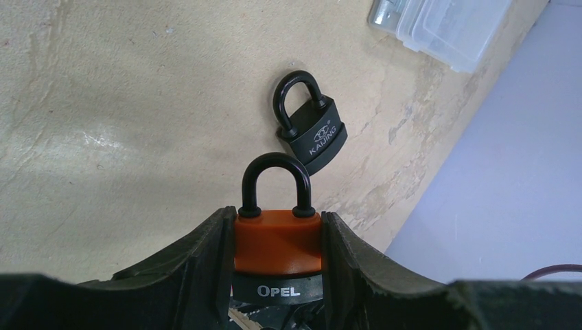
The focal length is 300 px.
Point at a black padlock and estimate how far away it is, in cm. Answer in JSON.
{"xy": [313, 133], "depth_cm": 23.2}
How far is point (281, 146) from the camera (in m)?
0.25
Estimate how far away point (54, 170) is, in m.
0.14
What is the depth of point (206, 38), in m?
0.16
